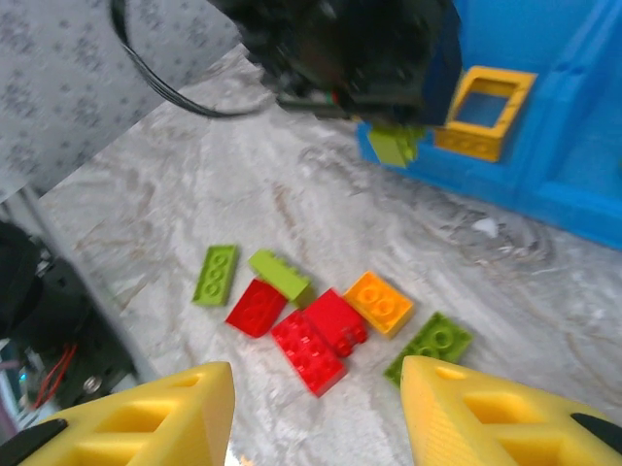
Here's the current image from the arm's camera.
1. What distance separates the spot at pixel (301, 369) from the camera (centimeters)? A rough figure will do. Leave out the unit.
29
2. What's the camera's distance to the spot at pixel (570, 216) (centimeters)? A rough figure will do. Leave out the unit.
28
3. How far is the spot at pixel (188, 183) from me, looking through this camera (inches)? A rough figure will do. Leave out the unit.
19
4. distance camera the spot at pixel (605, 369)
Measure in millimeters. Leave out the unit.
254
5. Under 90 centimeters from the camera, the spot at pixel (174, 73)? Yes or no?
Yes.
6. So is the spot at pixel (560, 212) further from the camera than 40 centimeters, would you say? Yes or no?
No.
